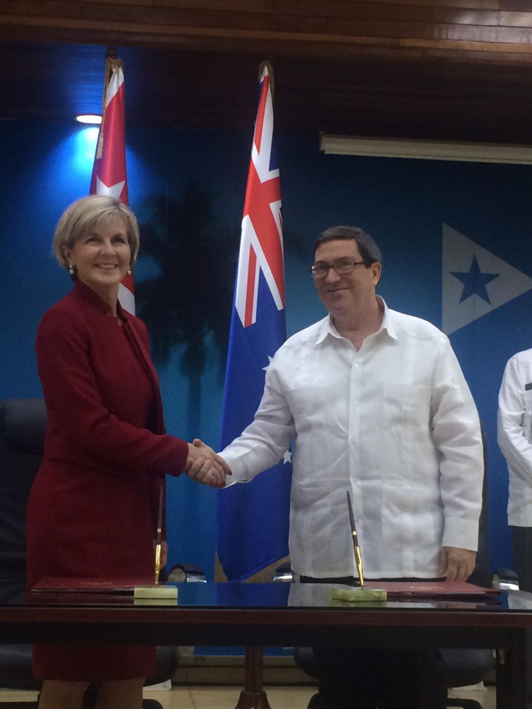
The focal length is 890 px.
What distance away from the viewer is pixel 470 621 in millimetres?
1415

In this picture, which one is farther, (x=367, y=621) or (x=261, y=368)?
(x=261, y=368)

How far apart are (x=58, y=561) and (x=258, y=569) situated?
1627 millimetres

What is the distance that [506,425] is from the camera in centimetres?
428

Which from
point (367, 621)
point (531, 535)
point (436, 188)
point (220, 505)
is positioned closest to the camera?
point (367, 621)

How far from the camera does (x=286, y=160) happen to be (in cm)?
485

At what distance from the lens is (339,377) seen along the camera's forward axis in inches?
93.5

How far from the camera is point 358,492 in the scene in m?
2.27

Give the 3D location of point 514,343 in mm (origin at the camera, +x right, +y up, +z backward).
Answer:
(1384, 59, -4938)

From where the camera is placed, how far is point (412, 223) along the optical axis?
4934 mm

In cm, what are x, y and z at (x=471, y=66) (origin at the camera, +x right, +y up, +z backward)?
(89, 125, -386)

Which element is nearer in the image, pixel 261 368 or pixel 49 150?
pixel 261 368

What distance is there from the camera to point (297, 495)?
236 cm

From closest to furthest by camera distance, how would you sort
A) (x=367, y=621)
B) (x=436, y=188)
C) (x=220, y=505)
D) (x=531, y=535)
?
1. (x=367, y=621)
2. (x=220, y=505)
3. (x=531, y=535)
4. (x=436, y=188)

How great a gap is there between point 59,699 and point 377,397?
106cm

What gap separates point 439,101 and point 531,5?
0.70 metres

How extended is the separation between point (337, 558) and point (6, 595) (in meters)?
0.85

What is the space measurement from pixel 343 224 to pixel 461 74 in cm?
116

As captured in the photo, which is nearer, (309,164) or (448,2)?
(448,2)

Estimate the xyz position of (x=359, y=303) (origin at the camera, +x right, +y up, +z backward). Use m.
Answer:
(0.26, 0.14, -2.45)

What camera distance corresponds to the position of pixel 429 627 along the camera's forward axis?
4.66 feet

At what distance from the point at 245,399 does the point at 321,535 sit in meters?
1.21

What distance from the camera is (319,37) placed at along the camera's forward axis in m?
3.72
